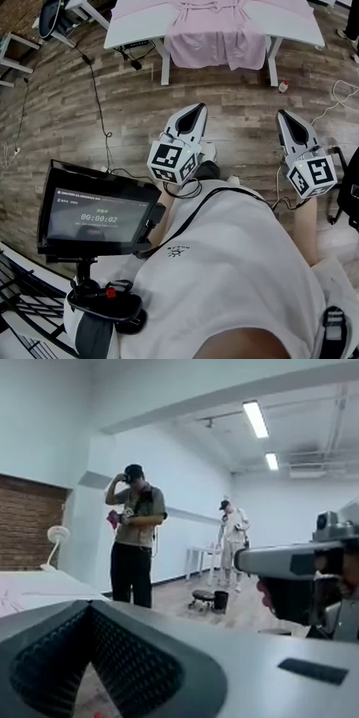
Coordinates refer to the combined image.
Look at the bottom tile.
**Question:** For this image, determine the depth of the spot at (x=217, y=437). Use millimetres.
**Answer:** Approximately 4530mm

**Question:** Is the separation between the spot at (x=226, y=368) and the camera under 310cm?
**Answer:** Yes

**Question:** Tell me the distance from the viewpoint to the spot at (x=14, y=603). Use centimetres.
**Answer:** Approximately 58.8cm

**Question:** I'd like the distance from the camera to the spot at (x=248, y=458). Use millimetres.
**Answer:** Approximately 5788mm

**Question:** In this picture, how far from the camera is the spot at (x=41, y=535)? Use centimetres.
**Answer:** Approximately 191.1cm

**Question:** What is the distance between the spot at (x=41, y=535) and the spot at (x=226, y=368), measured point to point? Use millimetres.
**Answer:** Approximately 2302mm

